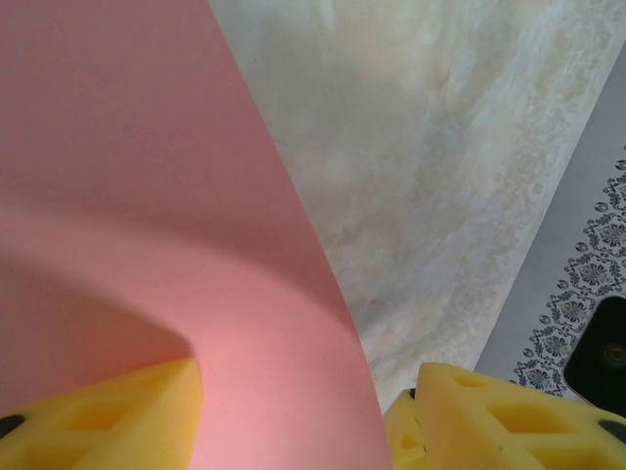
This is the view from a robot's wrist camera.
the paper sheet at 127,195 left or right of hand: Left
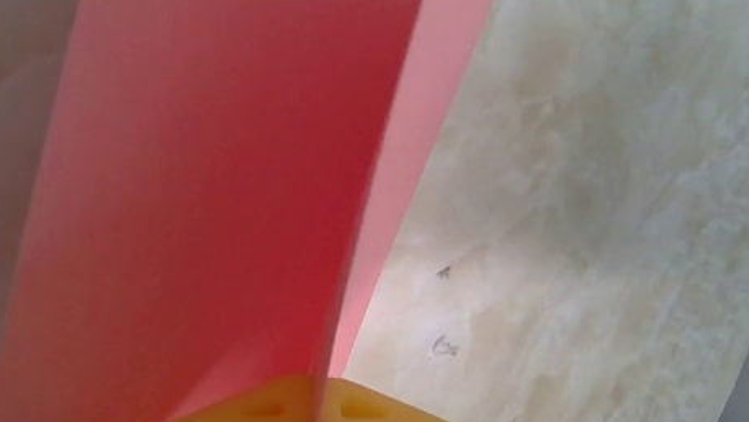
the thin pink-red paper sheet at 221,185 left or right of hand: Left
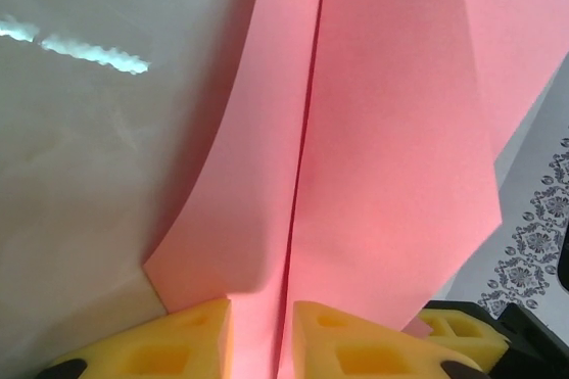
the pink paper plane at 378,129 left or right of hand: Right
